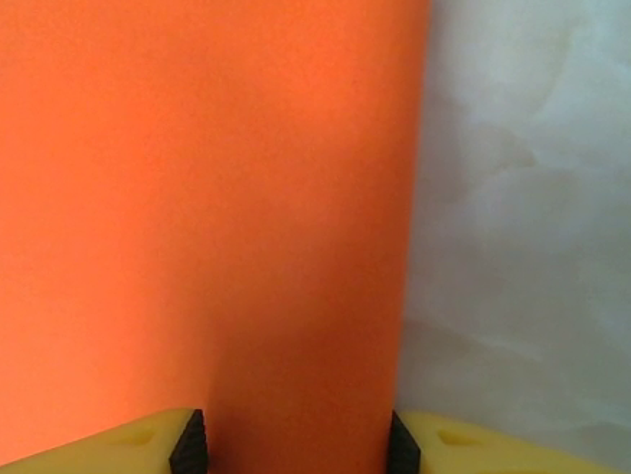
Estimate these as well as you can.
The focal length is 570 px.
Q: Say the depth of the flat paper @ (195, 146). (in millimetres)
A: 98 mm
Q: Tell me if the spot at pixel (395, 430) is beyond 60 mm from the camera.
A: yes
Q: Taking depth into account, what's the distance between the spot at pixel (425, 151) and the flat paper @ (195, 146) in millimetres?
A: 39 mm
Q: Tell me how far into the scene the spot at pixel (71, 468) sits, measured from the camera. (in millimetres)
A: 71 mm
Q: I want to know how far the spot at pixel (16, 206) is from the camera. (in millimetres)
A: 111 mm
Q: Give the 3D distance separating the spot at pixel (16, 206) and the spot at pixel (71, 468). (in millimetres)
A: 61 mm
Q: Compute the depth of the spot at pixel (81, 284) in camera coordinates. (in millimetres)
A: 107 mm
